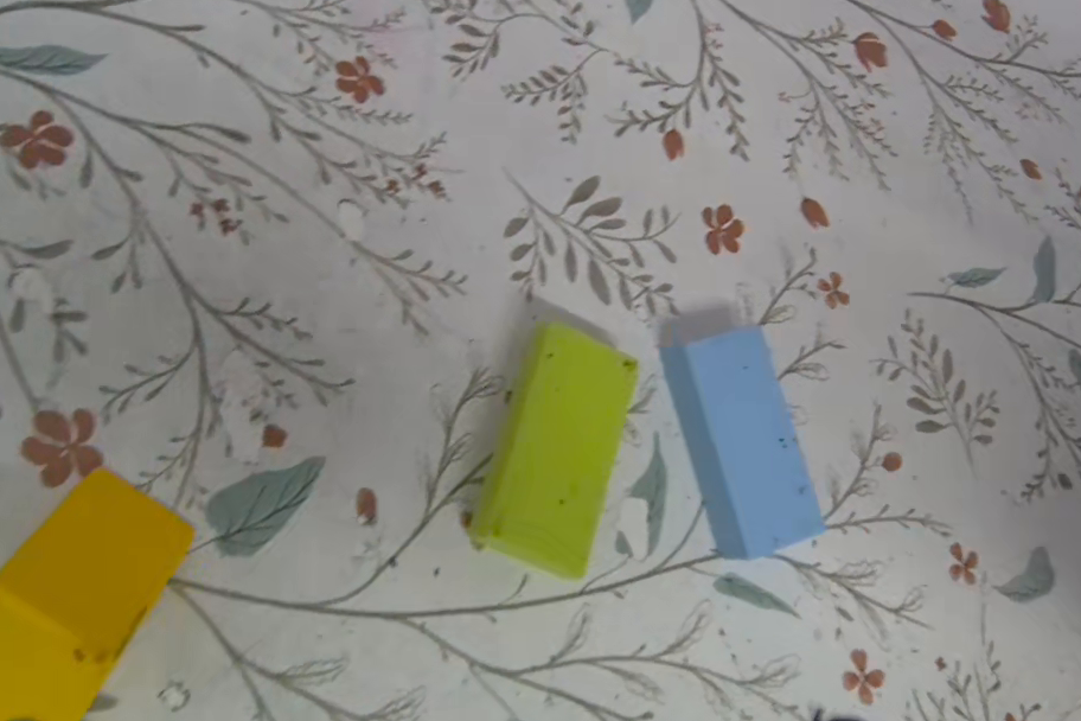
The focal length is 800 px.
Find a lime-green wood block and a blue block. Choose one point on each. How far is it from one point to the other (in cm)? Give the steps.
Lime-green wood block: pixel (543, 499), depth ~ 21.3 cm
Blue block: pixel (763, 514), depth ~ 23.1 cm
Offset across the image ~ 6.7 cm
Depth offset = 23.1 - 21.3 = 1.8 cm
Distance = sqrt(offset across the image**2 + depth offset**2) = sqrt(6.7**2 + 1.8**2) = 6.9 cm
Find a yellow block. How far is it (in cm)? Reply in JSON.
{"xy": [61, 612], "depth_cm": 16.5}
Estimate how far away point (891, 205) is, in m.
0.292
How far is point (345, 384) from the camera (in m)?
0.220
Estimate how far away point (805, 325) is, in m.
0.269
